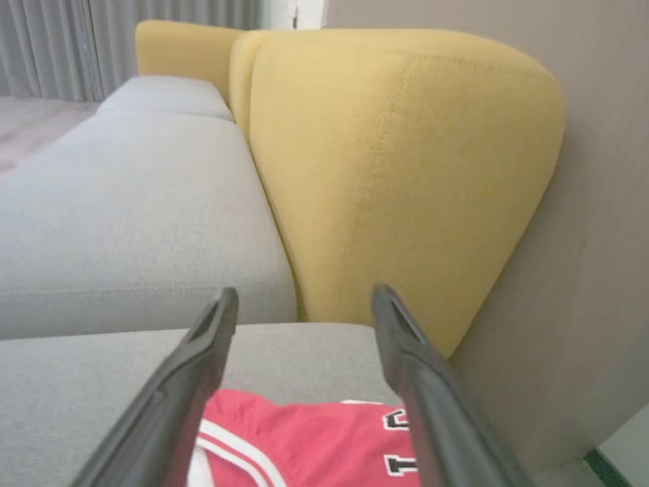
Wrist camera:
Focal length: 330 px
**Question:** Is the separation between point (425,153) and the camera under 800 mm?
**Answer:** yep

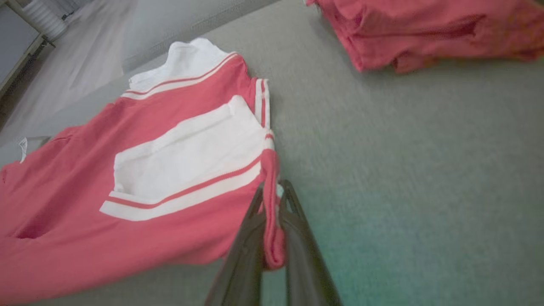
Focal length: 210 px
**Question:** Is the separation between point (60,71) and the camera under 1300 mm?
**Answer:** nope

